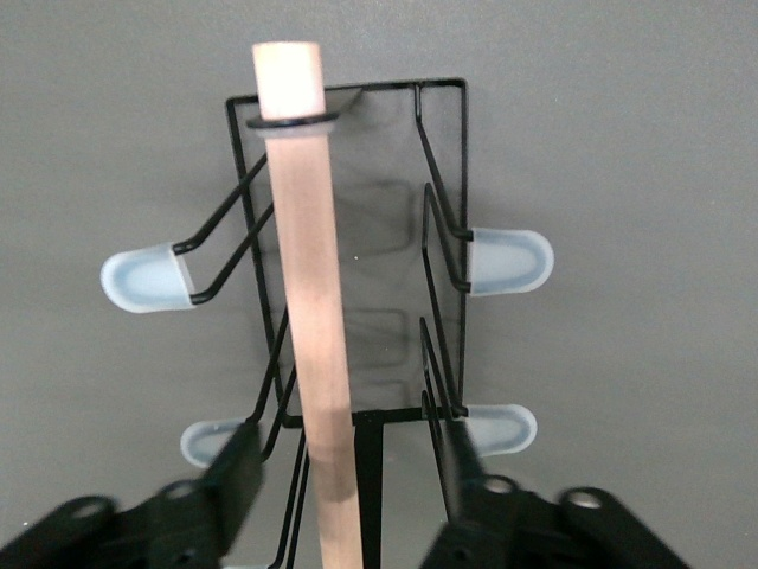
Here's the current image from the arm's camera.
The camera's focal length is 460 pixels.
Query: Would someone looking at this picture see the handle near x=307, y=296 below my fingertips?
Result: No.
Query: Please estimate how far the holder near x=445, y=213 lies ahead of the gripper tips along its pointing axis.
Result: 121 millimetres ahead.
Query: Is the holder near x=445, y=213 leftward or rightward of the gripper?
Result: The answer is right.
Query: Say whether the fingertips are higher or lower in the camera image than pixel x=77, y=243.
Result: In the camera image, the fingertips appear lower than pixel x=77, y=243.
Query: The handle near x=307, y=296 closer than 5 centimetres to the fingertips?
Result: no
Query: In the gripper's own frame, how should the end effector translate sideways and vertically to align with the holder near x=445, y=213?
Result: Shift 48 millimetres to the right and 97 millimetres up.
